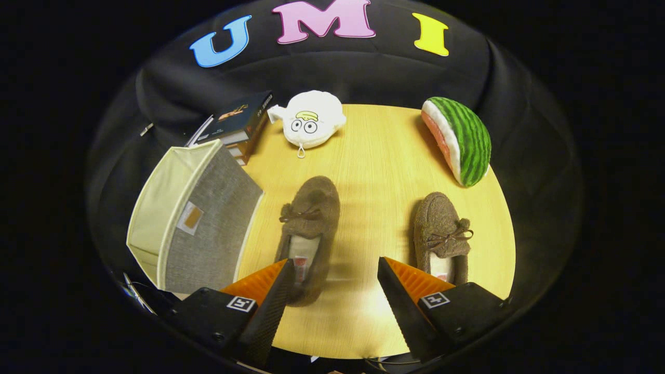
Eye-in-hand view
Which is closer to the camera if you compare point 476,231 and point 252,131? point 476,231
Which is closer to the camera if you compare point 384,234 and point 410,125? point 384,234
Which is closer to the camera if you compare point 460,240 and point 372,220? point 460,240
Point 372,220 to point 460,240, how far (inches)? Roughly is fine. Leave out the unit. 6
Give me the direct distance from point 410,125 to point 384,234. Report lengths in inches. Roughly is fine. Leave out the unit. 15
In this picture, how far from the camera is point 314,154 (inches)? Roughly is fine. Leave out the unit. 16
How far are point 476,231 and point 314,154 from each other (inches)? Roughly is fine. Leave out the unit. 16
